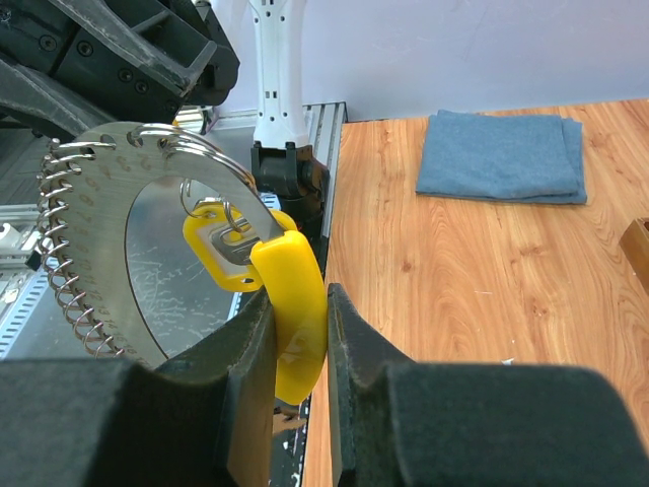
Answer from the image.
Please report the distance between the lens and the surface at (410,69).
74.9 cm

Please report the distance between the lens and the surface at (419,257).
56.0 cm

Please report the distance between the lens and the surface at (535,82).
73.6 cm

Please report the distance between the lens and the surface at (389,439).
3.1 cm

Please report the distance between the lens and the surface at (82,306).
13.3 cm

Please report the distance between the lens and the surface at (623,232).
52.6 cm

